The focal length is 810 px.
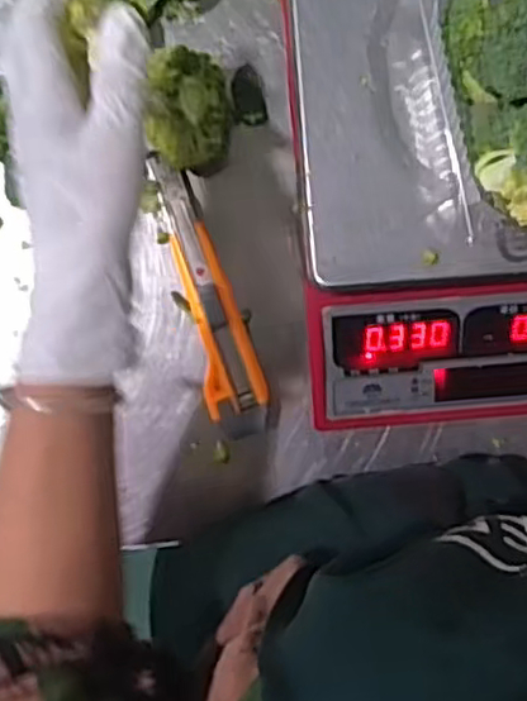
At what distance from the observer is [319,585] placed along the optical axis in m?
0.32

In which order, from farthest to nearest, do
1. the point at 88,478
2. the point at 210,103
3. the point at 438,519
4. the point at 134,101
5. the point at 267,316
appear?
the point at 267,316
the point at 210,103
the point at 438,519
the point at 88,478
the point at 134,101

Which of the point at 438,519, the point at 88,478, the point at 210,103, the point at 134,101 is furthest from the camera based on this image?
the point at 210,103

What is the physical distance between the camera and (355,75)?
0.42 metres

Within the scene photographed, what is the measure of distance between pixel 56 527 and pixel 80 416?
0.169ft

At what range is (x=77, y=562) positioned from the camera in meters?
0.39

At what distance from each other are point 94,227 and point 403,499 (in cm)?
23.1

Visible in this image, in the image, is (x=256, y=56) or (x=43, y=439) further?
(x=256, y=56)

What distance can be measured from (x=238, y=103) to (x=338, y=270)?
162 mm

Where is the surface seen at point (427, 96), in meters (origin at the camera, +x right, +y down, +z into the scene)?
(0.087, -0.135, 0.419)

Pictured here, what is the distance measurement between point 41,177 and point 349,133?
167 millimetres

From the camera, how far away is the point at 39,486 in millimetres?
369

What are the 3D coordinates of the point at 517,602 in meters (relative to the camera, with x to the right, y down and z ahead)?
(0.090, 0.089, 0.286)

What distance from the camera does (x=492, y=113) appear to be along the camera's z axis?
37.4 centimetres

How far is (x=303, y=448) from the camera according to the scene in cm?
53.2

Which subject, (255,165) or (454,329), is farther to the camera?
(255,165)

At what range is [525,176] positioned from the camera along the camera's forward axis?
33.7 cm

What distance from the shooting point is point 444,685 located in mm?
263

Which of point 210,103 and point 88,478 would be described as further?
point 210,103

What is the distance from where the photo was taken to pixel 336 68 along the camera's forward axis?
0.42m

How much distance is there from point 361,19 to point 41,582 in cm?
32.0

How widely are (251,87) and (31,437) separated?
0.908ft

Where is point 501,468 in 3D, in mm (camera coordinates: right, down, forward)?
(144, 71, 485)
